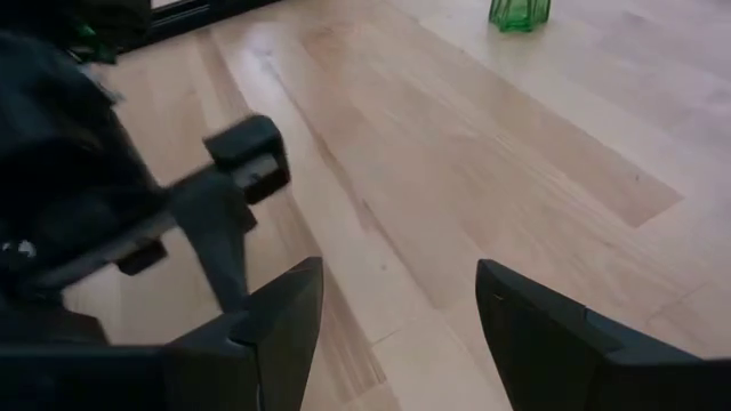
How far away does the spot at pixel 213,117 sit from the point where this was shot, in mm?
~391 mm.
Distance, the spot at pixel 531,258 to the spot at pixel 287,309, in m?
~0.207 m.
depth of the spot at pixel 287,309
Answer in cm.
~7.1 cm.
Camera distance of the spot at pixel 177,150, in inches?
~14.3 in.
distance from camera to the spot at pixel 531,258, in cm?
~23.8 cm.
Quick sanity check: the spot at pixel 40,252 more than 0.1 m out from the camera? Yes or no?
Yes.
